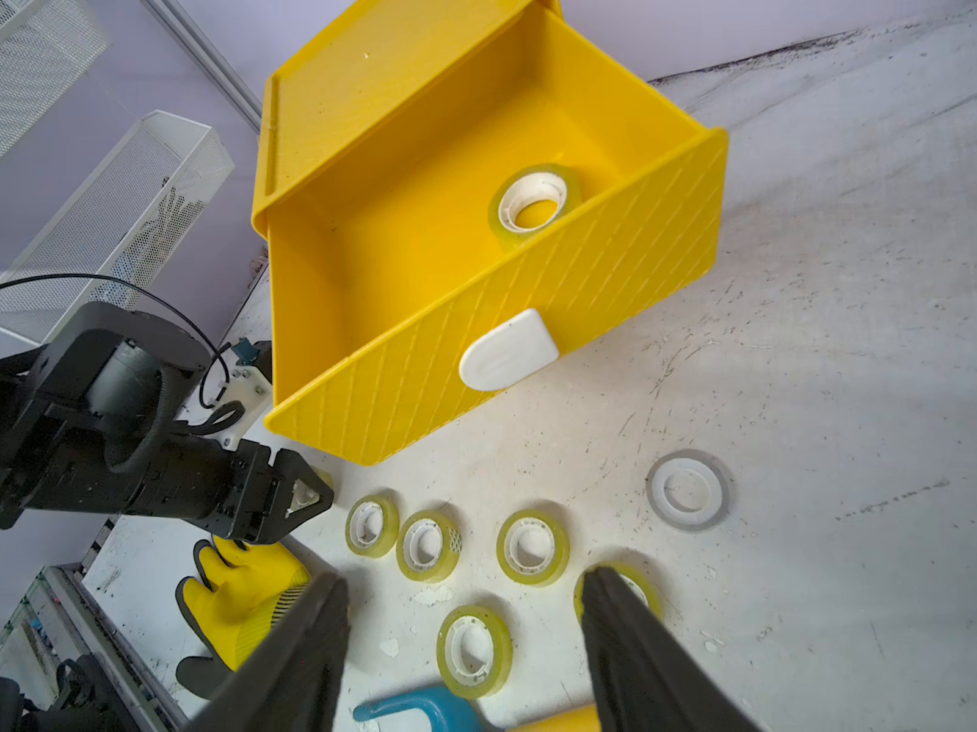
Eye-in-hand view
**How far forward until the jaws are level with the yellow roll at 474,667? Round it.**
10 cm.

